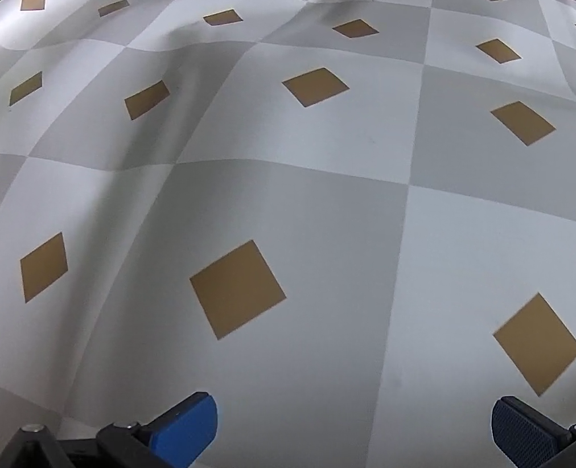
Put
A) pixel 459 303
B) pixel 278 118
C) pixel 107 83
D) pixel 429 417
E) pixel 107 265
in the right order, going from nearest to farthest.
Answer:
1. pixel 429 417
2. pixel 459 303
3. pixel 107 265
4. pixel 278 118
5. pixel 107 83

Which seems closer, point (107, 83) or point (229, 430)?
point (229, 430)

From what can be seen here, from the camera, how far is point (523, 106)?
30.6cm

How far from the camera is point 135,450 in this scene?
0.267 ft

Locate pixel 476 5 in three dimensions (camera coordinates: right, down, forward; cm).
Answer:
(24.5, -33.3, 49.2)

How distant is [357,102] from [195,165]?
130 millimetres

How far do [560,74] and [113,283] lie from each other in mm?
500

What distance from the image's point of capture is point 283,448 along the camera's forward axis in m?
0.18

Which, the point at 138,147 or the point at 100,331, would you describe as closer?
the point at 100,331

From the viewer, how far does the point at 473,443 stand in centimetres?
16.8

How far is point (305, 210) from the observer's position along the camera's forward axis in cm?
25.6

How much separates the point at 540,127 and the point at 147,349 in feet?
1.05

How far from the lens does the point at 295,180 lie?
271 mm

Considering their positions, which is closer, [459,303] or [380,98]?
[459,303]

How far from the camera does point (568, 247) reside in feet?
0.74

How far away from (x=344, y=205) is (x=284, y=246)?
0.150 feet

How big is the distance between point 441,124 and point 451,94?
0.146 ft

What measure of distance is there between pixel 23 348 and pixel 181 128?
20.4cm

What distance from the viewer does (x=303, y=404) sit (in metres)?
0.19

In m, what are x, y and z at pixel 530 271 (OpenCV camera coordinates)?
(0.141, 0.019, 0.219)

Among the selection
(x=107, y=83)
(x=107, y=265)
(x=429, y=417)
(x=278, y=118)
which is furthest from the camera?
(x=107, y=83)

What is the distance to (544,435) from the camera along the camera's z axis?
3.36 inches

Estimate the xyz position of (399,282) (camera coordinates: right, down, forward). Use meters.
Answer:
(0.060, 0.026, 0.223)
